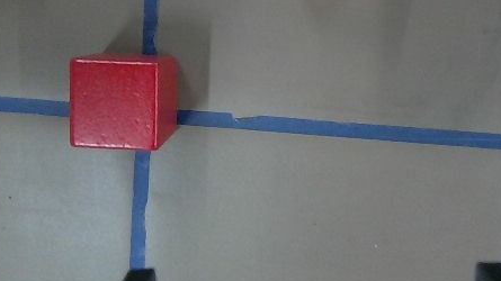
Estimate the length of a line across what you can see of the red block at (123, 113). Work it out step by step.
True span ≈ 5.1 cm
Edge pixels: (123, 55), (123, 147)
Apparent span = 147 - 55 = 92 px
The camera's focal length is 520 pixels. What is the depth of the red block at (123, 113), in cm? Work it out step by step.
Distance from the camera = focal length × true span / apparent span = 520 × 5.1 / 92 = 28.8 cm
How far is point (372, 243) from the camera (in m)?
0.34
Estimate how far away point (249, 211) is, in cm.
34.3
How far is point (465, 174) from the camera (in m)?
0.34
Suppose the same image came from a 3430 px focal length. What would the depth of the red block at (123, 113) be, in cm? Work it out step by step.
Distance from the camera = focal length × true span / apparent span = 3430 × 5.1 / 92 = 190.1 cm
